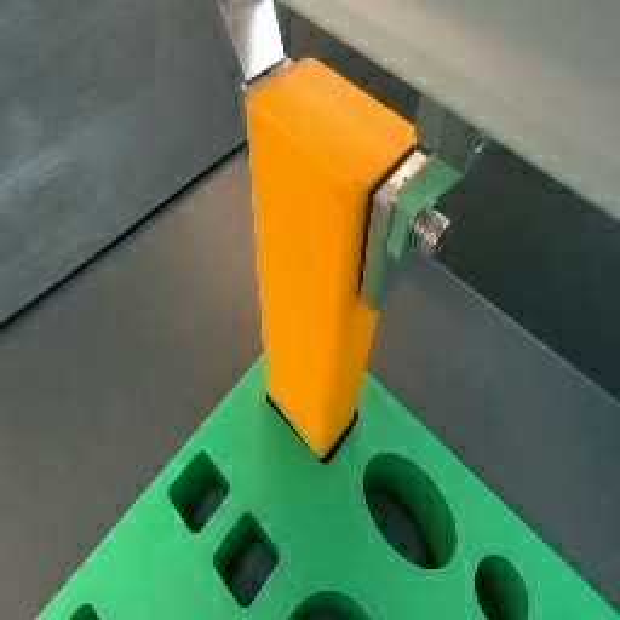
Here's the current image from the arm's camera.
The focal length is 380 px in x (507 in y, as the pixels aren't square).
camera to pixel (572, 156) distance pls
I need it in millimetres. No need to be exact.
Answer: 64 mm.
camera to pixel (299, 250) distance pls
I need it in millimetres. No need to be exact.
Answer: 134 mm.
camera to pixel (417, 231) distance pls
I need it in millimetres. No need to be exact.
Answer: 103 mm.
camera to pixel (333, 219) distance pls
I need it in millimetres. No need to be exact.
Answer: 113 mm.
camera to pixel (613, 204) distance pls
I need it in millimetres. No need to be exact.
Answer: 62 mm.
